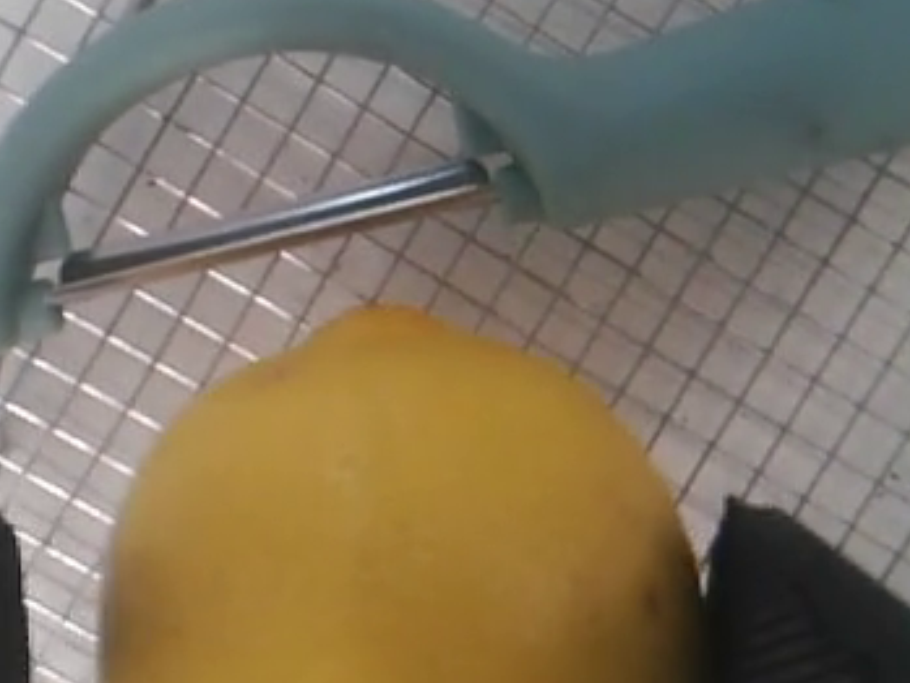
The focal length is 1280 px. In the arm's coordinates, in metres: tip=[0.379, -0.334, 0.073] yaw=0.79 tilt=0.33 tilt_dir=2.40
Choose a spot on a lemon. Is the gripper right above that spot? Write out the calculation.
Lemon: at (405, 629)
Going straight down, the gripper lands at: (368, 599)
Gap right in the image ≈ 0.002 m
Gap up in the image ≈ 0.004 m
Image right, in the arm's axes = (cos(yaw), sin(yaw)) = (cos(0.79), sin(0.79)) = (0.704, 0.710)
Image up, in the arm's axes = (-sin(yaw), cos(yaw)) = (-0.710, 0.704)
Move = gap right × image right + gap up × image up = 0.002 × (0.704, 0.710) + 0.004 × (-0.710, 0.704) = (-0.001, 0.004) m
Target = tip + move = (0.379, -0.334) + (-0.001, 0.004) = (0.378, -0.330) m
Length of the move = √((-0.001)² + 0.004²) = 0.004 m
Lined up (within 0.02 m)? 0.004 < 0.02, so yes
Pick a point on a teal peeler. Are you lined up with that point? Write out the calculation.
Teal peeler: at (775, 82)
Going straight down, the gripper lands at: (368, 599)
Gap right in the image ≈ 0.041 m
Gap up in the image ≈ 0.049 m
Image right, in the arm's axes = (cos(yaw), sin(yaw)) = (cos(0.79), sin(0.79)) = (0.704, 0.710)
Image up, in the arm's axes = (-sin(yaw), cos(yaw)) = (-0.710, 0.704)
Move = gap right × image right + gap up × image up = 0.041 × (0.704, 0.710) + 0.049 × (-0.710, 0.704) = (-0.006, 0.064) m
Target = tip + move = (0.379, -0.334) + (-0.006, 0.064) = (0.373, -0.270) m
Length of the move = √((-0.006)² + 0.064²) = 0.064 m
Lined up (within 0.02 m)? 0.064 ≥ 0.02, so no
